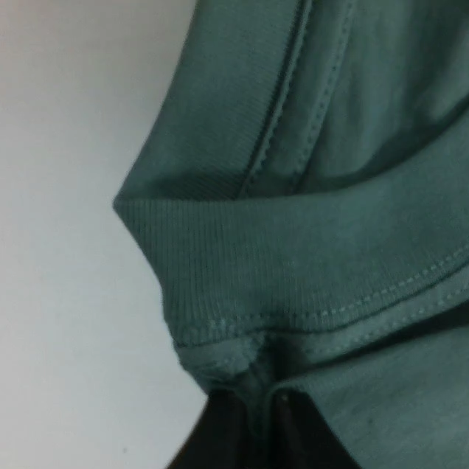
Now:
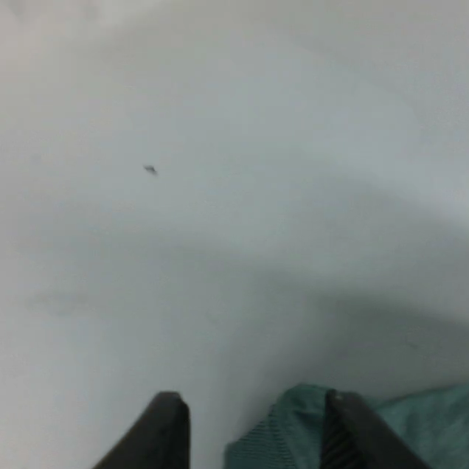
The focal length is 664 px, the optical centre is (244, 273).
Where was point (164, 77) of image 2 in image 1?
out of view
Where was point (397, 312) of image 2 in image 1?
out of view
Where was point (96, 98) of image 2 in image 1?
out of view
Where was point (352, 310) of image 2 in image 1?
out of view
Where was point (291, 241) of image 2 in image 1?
out of view
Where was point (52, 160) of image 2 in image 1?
out of view
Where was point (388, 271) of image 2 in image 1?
out of view
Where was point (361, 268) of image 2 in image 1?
out of view
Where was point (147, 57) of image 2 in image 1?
out of view
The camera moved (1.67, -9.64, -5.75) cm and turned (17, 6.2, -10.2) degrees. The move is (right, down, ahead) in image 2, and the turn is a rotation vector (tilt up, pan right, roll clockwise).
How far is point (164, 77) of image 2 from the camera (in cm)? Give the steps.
In image 1: out of view, so can't triangulate
Depth ≈ 18.7 cm
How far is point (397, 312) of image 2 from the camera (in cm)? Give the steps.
In image 1: out of view, so can't triangulate
Depth ≈ 20.6 cm
